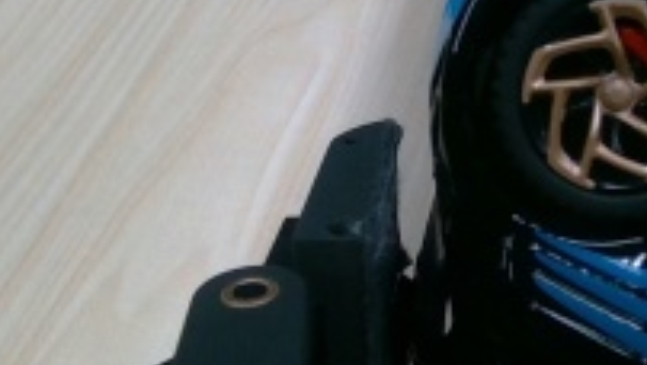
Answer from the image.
Input: How far is point (619, 40) from me, looking through this camera?
(1) 7cm
(2) 3cm
(3) 5cm
Output: 1
Input: depth of point (629, 129)
(1) 7cm
(2) 14cm
Output: 1
Input: what is distance of point (373, 292) to the camera
(1) 8cm
(2) 13cm
Output: 1
Input: How much farther away does point (100, 193) sit than point (251, 312)?
(1) 16cm
(2) 67cm
(3) 32cm
(4) 138cm
Output: 1
Input: What is the distance between point (629, 129) and point (584, 334), measured point to point?
(1) 4cm
(2) 1cm
(3) 2cm
Output: 3
Input: Find the distance between point (81, 232) and the camera.
(1) 42cm
(2) 22cm
Output: 2
Input: Please determine how far apart point (373, 292) and point (100, 193) are.
(1) 17cm
(2) 10cm
(3) 28cm
(4) 6cm
Output: 1
